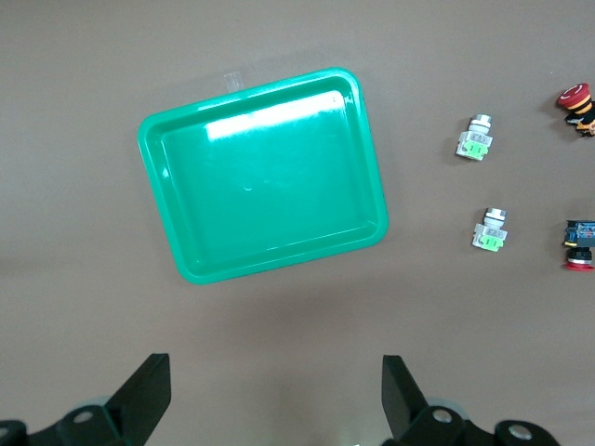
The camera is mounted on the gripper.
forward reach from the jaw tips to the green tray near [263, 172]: 40cm
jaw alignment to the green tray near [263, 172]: Left: 5cm, up: 11cm
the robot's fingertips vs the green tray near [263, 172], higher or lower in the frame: Lower
